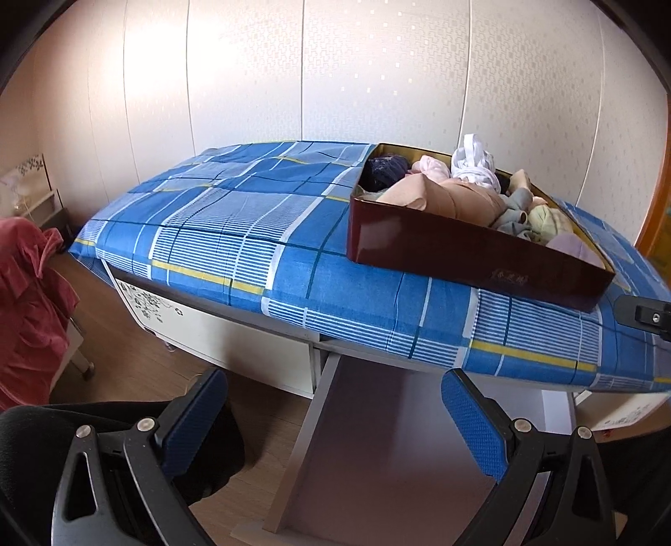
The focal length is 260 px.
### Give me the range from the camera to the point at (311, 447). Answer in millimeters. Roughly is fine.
310 mm

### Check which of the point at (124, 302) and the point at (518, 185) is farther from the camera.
the point at (124, 302)

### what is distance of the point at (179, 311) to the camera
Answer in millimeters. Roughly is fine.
417 mm

